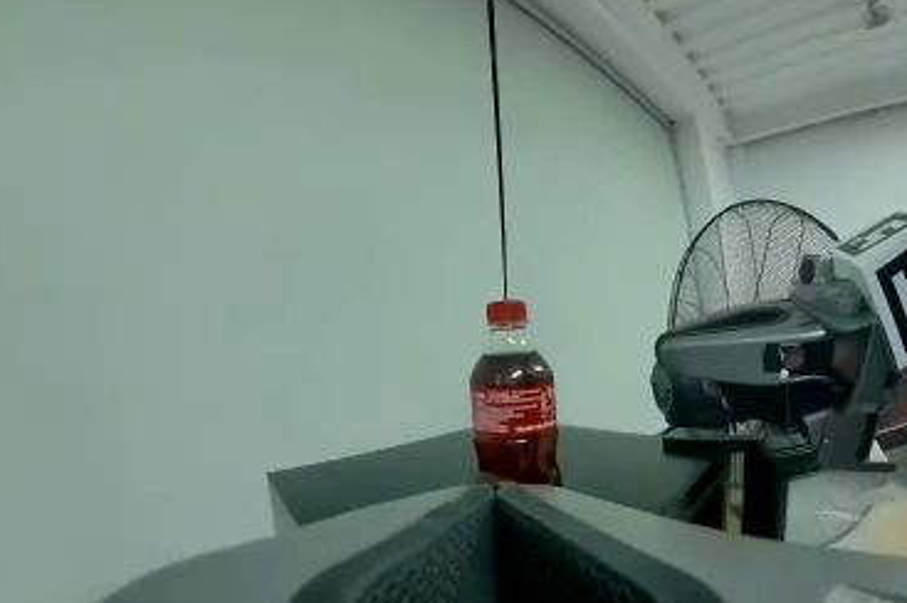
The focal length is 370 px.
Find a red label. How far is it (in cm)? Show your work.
Position in the image: (515, 404)
Opposite edges: (473, 411), (554, 411)
Apparent size = 554 − 473 = 81 px
Physical size ≈ 5.4 cm
Distance = focal length × physical size ÷ apparent size = 370 × 5.4 ÷ 81 = 24.7 cm
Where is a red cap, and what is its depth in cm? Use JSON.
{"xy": [505, 317], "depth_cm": 26.1}
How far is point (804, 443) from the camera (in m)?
0.306
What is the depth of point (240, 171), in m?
0.641
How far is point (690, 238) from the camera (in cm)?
232.3
